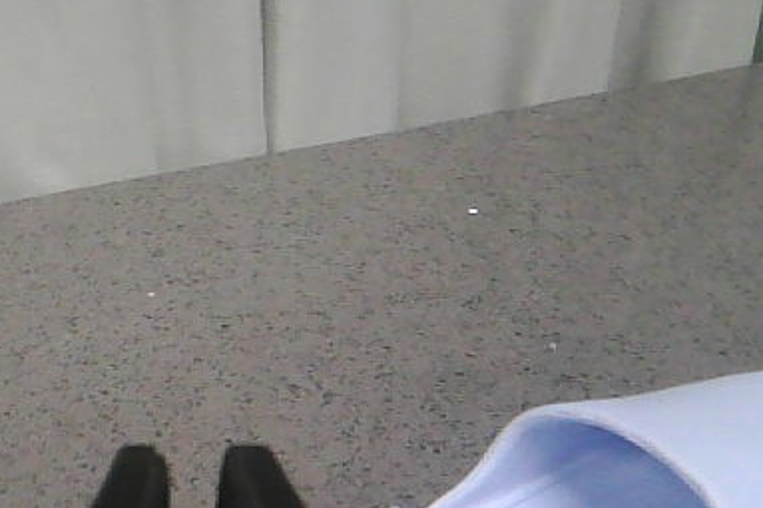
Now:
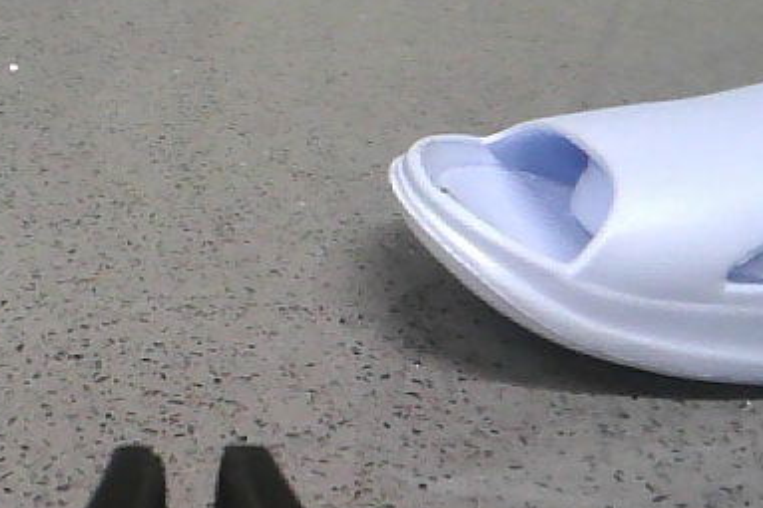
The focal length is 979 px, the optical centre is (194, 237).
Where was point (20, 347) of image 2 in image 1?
out of view
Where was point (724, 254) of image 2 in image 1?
out of view
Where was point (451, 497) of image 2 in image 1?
out of view
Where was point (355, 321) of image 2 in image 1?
out of view
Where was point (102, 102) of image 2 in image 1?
out of view
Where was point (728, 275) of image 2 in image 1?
out of view
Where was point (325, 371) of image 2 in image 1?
out of view
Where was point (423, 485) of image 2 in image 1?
out of view
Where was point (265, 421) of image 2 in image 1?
out of view
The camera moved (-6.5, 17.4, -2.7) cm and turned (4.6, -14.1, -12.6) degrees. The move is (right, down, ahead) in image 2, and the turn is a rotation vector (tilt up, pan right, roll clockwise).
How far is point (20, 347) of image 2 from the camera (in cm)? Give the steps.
In image 1: out of view, so can't triangulate
Estimated depth ≈ 25.2 cm
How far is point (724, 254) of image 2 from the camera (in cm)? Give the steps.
In image 1: out of view, so can't triangulate
Estimated depth ≈ 23.4 cm
